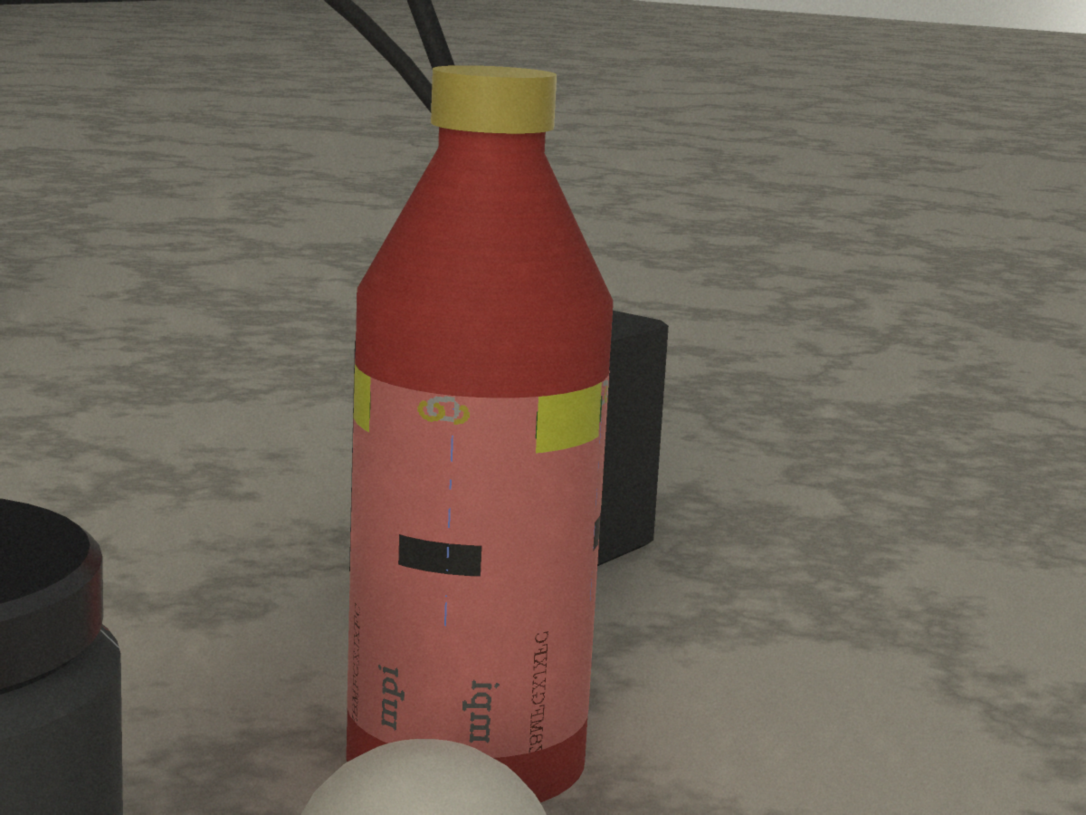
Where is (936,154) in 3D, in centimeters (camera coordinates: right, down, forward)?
(40.5, -26.0, 185.0)

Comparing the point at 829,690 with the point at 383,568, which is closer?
the point at 383,568

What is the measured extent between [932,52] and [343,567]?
3.045 metres

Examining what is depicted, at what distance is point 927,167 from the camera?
173.9cm

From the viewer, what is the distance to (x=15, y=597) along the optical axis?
10.98 inches

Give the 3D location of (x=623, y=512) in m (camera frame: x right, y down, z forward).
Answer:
(0.028, 0.037, 0.630)

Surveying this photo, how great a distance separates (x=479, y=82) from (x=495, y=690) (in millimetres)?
147

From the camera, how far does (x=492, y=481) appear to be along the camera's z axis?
0.428 meters

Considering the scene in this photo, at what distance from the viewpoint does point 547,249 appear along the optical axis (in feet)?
1.399

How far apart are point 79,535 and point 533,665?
0.164 meters

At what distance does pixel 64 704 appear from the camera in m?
0.286

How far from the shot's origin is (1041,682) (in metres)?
0.548

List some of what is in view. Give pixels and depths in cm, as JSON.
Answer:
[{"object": "bottle", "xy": [480, 446], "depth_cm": 42.6}]

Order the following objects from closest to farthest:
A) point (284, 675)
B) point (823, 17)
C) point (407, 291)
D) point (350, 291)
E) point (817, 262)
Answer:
point (407, 291), point (284, 675), point (350, 291), point (817, 262), point (823, 17)

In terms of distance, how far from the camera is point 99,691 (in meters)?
0.294

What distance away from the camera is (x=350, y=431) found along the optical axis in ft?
2.533

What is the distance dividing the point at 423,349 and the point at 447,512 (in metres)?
0.040

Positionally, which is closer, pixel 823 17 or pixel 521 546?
pixel 521 546
